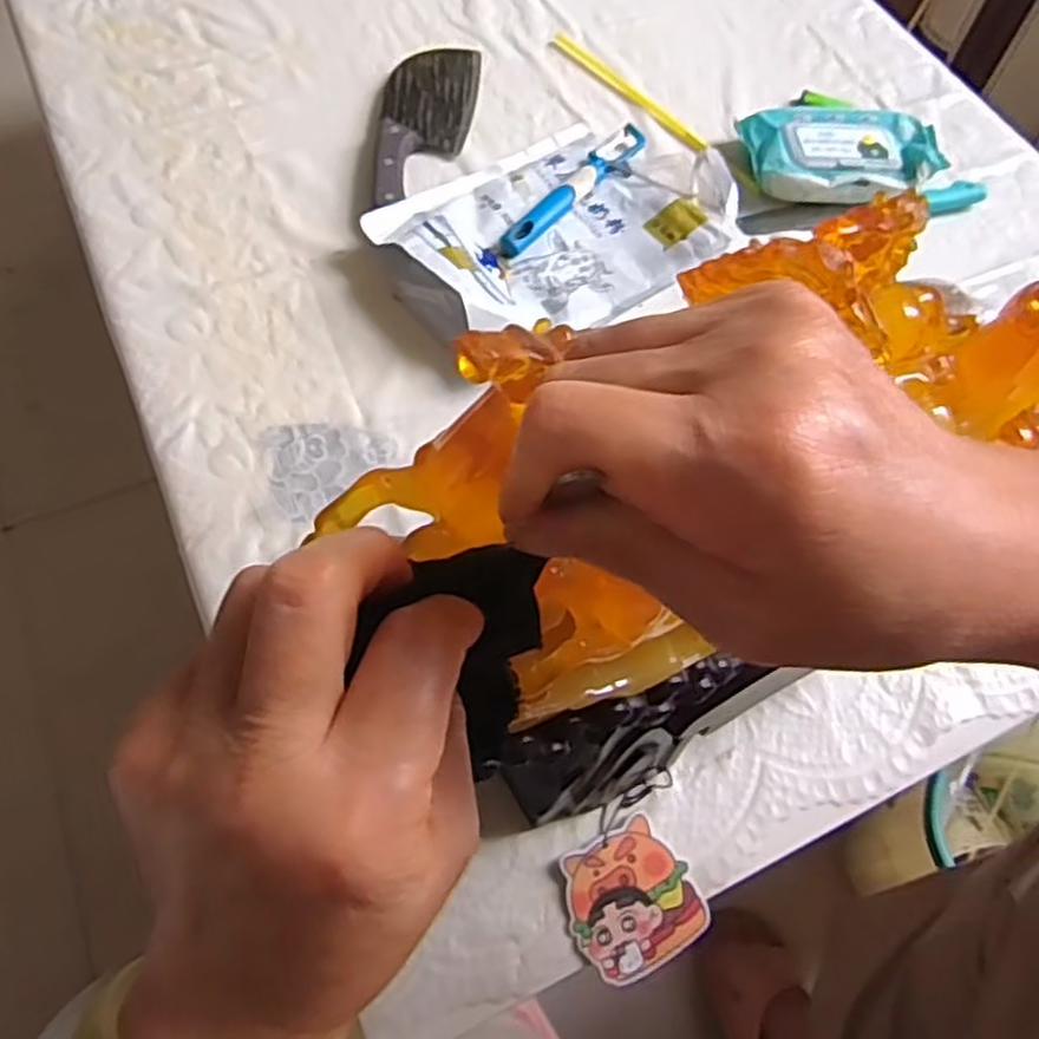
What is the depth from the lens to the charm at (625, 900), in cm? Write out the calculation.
Opposite edges: (593, 842), (665, 964)
True size across the view ≈ 7.6 cm
Size in pixels = √((665 − 593)² + (964 − 842)²) = 142 px
Focal length ≈ 820 px
Distance = focal length × true size / size in pixels = 820 × 7.6 / 142 = 43.9 cm
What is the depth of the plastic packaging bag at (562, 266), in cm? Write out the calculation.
Opposite edges: (442, 286), (729, 168)
True size across the view ≈ 24.5 cm
Size in pixels = √((729 − 442)² + (286 − 168)²) = 310 px
Distance = focal length × true size / size in pixels = 820 × 24.5 / 310 = 64.8 cm
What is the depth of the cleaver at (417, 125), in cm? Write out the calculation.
Opposite edges: (427, 50), (403, 198)
True size across the view ≈ 13.0 cm
Size in pixels = √((427 − 403)² + (198 − 50)²) = 150 px
Distance = focal length × true size / size in pixels = 820 × 13.0 / 150 = 71.1 cm
